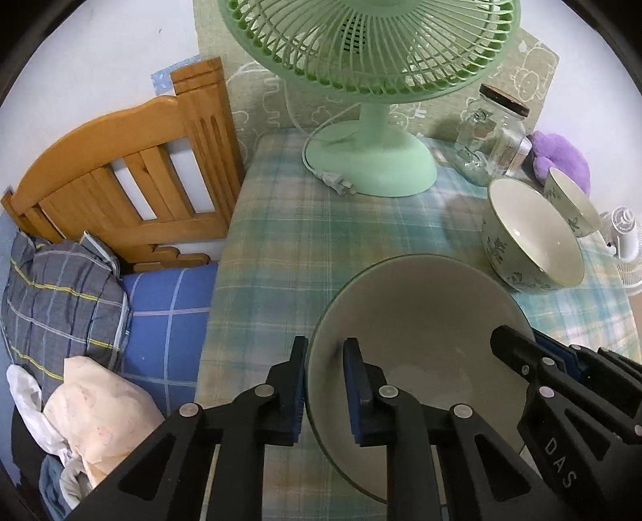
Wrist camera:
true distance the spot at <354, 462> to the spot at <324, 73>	22.9 centimetres
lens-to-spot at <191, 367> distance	41.8 centimetres
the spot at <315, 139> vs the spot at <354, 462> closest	the spot at <354, 462>
